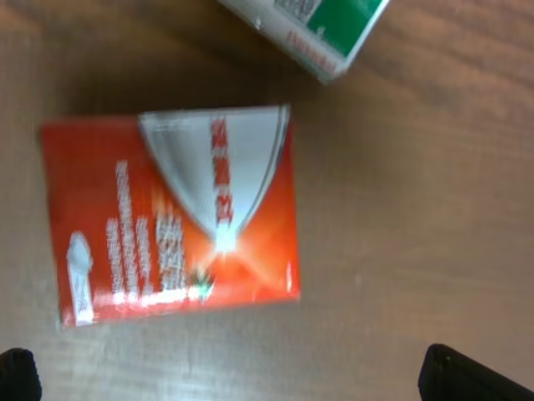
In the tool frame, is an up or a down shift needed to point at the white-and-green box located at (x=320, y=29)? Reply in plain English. To aim directly at the white-and-green box located at (x=320, y=29), the end effector must shift, in its own frame, up.
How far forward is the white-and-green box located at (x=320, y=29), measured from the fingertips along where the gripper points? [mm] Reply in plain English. The axial distance from the jaws to the white-and-green box located at (x=320, y=29) is 90 mm.
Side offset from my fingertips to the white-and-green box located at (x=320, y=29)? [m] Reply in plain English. Taken left-right from the claw, the white-and-green box located at (x=320, y=29) is located 0.037 m to the right.
